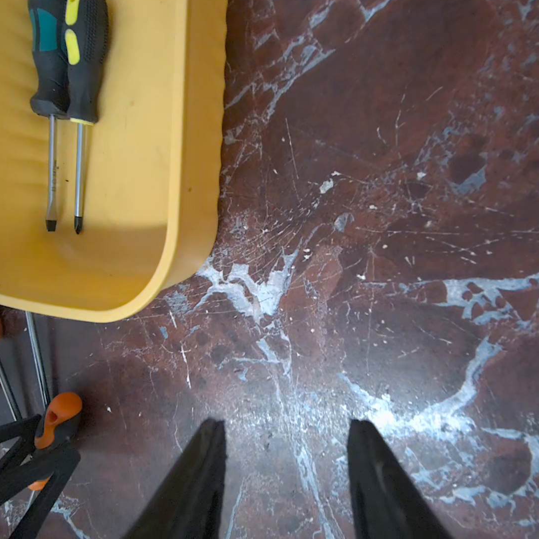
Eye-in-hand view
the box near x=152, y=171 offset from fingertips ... Left: 9.2 centimeters, up: 2.3 centimeters and forward: 16.4 centimeters
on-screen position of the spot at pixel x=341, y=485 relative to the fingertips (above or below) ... Below
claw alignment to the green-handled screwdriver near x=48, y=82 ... Left: 16.3 centimeters and up: 7.5 centimeters
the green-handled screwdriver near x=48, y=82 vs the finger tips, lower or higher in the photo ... Higher
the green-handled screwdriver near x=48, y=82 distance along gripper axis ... 18.8 centimeters
